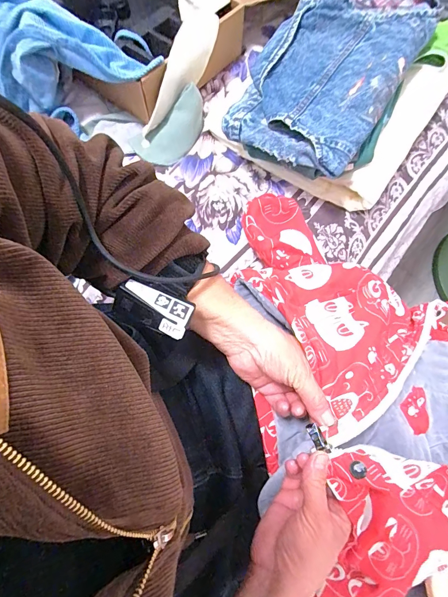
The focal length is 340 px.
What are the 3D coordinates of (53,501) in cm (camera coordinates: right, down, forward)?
(-7.0, 8.3, 13.8)

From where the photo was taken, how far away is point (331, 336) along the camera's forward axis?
0.404m

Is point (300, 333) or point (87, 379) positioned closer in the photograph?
point (87, 379)

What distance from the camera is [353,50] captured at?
20.31 inches

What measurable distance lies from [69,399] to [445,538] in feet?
1.517

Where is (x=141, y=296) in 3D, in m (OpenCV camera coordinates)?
(-0.072, -0.001, 0.298)

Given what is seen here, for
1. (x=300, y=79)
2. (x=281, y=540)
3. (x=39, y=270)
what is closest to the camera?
(x=39, y=270)

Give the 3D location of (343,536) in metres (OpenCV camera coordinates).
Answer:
(0.111, 0.223, 0.307)

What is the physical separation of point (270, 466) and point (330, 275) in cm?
24.9

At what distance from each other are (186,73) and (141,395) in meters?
0.567

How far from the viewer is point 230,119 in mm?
528

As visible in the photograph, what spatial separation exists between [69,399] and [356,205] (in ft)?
1.681

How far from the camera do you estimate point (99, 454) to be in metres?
0.185

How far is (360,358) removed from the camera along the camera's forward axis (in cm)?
37.8

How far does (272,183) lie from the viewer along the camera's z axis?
59.5 centimetres

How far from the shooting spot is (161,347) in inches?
14.84

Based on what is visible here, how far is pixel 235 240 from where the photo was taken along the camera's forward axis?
0.562 metres

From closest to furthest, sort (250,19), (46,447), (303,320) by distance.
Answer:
(46,447)
(303,320)
(250,19)

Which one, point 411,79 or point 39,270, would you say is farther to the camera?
point 411,79

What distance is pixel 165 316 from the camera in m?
0.294

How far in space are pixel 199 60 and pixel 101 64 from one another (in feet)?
0.528

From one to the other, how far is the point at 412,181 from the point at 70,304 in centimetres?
59.3
